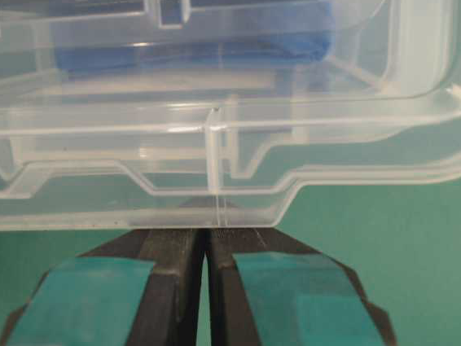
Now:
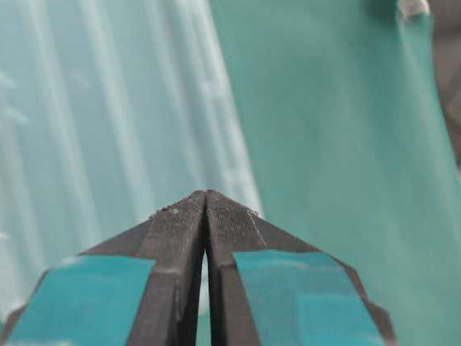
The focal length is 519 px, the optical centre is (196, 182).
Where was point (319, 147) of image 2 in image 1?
out of view
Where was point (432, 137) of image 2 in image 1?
out of view
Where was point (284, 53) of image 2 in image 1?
out of view
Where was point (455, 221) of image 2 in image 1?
out of view
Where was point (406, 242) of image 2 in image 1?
out of view
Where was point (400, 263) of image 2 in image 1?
out of view
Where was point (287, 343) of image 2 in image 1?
on the gripper
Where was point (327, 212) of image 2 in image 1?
out of view
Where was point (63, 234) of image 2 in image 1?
out of view
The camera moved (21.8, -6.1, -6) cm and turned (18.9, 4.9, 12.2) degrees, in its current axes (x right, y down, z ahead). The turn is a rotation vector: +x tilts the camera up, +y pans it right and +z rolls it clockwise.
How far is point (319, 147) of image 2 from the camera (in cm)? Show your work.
Match in image 1: out of view, so can't triangulate
Depth ≈ 36.6 cm
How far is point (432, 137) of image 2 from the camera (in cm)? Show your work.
Match in image 1: out of view, so can't triangulate
Depth ≈ 36.3 cm
